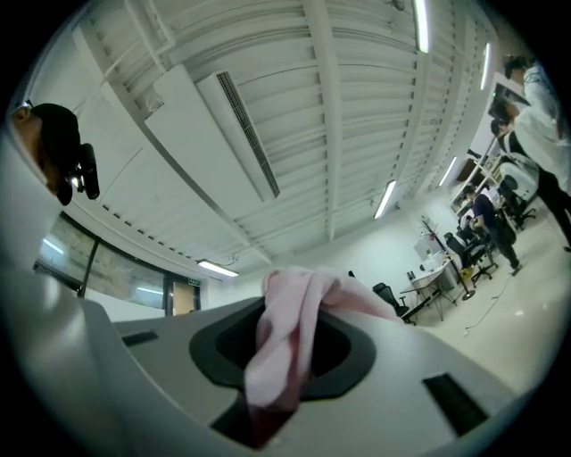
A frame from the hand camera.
How distant is the surface at (381, 276) from the surface at (409, 218)? -> My estimate is 2.15 meters.
How distant is the surface at (302, 165) from the surface at (246, 253)? -> My estimate is 2.42 meters.
How distant is the surface at (230, 284) from the surface at (266, 231)? -> My estimate is 2.32 meters.
The surface at (246, 253) is how far from the camera? -> Somewhere near 3.24 meters.
How much more remote from the camera is the surface at (230, 284) than the surface at (381, 276)? -> Looks like 0.90 meters.
